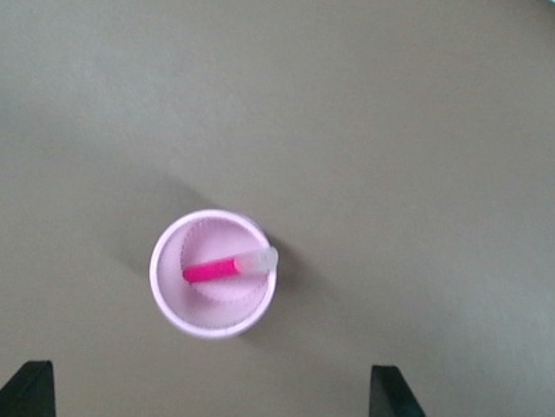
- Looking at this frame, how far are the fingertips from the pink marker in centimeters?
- Looks like 20.4 cm.
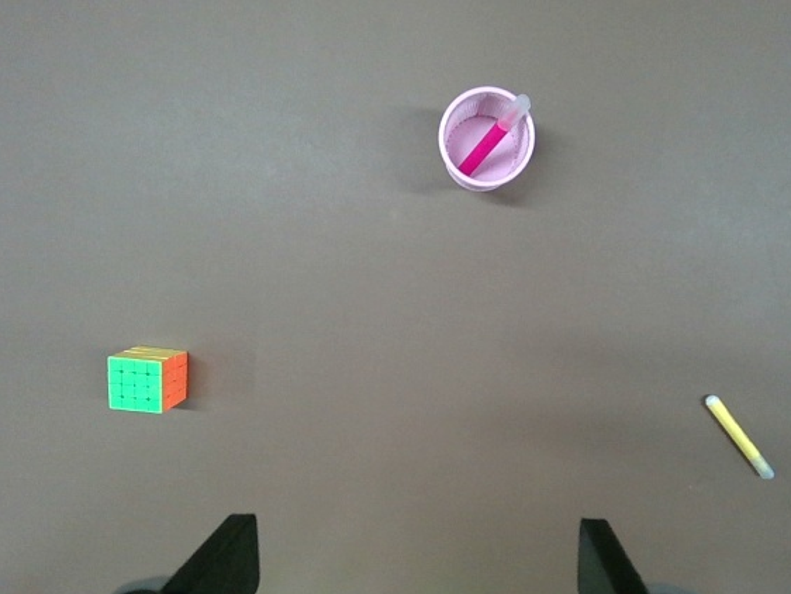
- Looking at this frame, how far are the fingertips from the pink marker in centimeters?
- Looks like 43.7 cm.
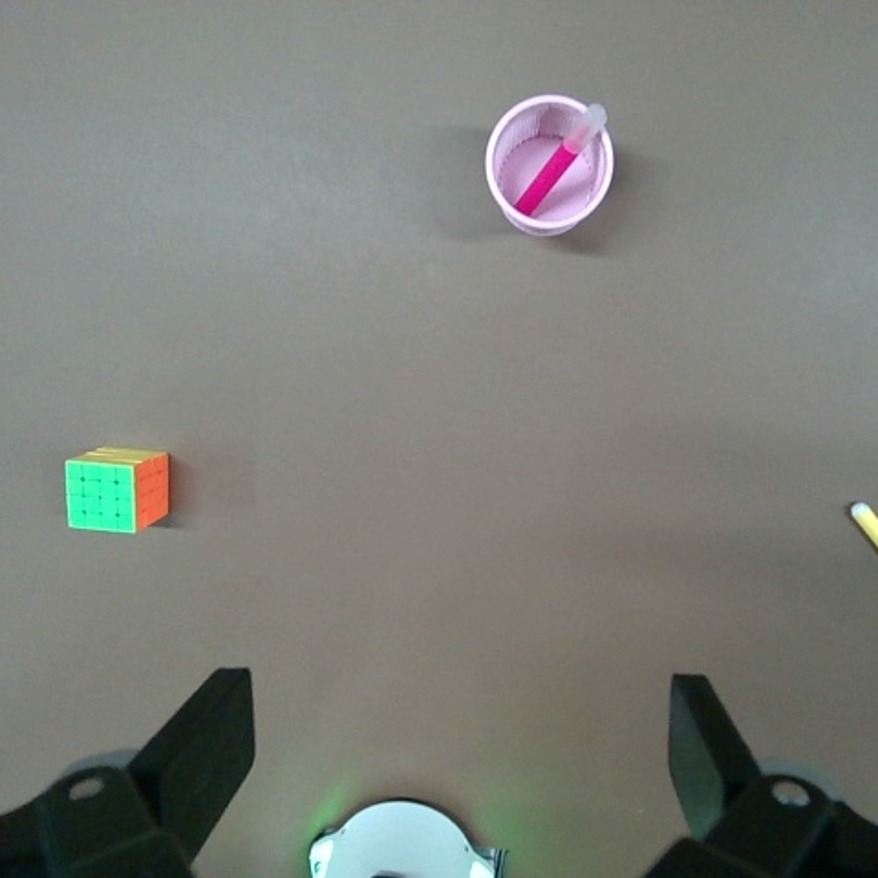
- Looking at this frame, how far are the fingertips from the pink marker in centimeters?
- Looks like 43.2 cm.
